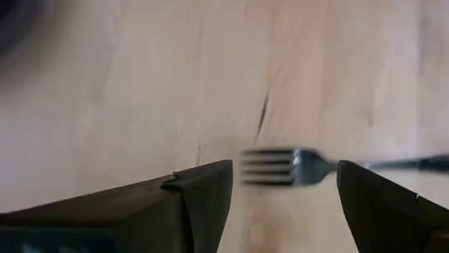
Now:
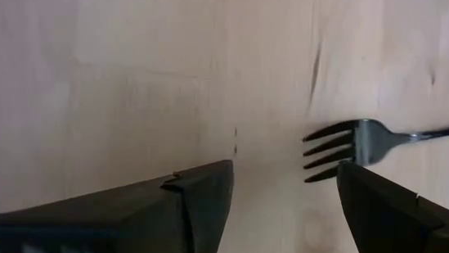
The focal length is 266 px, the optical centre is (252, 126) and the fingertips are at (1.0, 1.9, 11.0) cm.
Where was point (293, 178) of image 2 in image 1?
[242, 188]
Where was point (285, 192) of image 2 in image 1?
[237, 199]
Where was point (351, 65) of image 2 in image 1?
[294, 109]
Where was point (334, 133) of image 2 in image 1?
[277, 155]
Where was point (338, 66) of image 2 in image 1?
[282, 110]
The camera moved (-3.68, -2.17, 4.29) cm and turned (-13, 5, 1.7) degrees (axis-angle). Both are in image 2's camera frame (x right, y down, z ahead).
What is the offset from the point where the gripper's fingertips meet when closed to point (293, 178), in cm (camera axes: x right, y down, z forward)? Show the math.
Match in image 1: (242, 188)
Lens distortion: small
Without the rotation = (242, 188) rotated by (13, -5, -1.7) degrees = (220, 127)
Disparity in x = 220 - 293 = -73 px
Pixels from centre = 220 - 252 = -32 px
Depth = (focal length * move right - pixels from centre * move ahead) / disparity = (266 * (-3.68) - (-32) * 4.29) / (-73) = (-978.88 - (-137.28)) / (-73) = -841.6 / (-73) = 11.5 cm
Right of the camera = (x - centre x) * depth / focal length = (293 - 252) * 11.5 / 266 = 1.8 cm
Down from the camera = (y - centre y) * depth / focal length = (178 - 126) * 11.5 / 266 = 2.2 cm
From the fingertips = (right, down, depth) - fingertips = (1.8, 2.2, 11.5) - (1.0, 1.9, 11.0) = (0.8, 0.3, 0.5) cm
Between the fingers? yes
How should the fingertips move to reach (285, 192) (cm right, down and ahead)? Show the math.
Match in image 1: (237, 199)
Lens distortion: small
Without the rotation = (237, 199) rotated by (13, -5, -1.7) degrees = (216, 138)
Disparity in x = 216 - 285 = -69 px
Pixels from centre = 216 - 252 = -36 px
Depth = (focal length * move right - pixels from centre * move ahead) / disparity = (266 * (-3.68) - (-36) * 4.29) / (-69) = (-978.88 - (-154.44)) / (-69) = -824.44 / (-69) = 11.9 cm
Right of the camera = (x - centre x) * depth / focal length = (285 - 252) * 11.9 / 266 = 1.5 cm
Down from the camera = (y - centre y) * depth / focal length = (192 - 126) * 11.9 / 266 = 3.0 cm
From the fingertips = (right, down, depth) - fingertips = (1.5, 3.0, 11.9) - (1.0, 1.9, 11.0) = (0.5, 1.1, 0.9) cm
Between the fingers? maybe
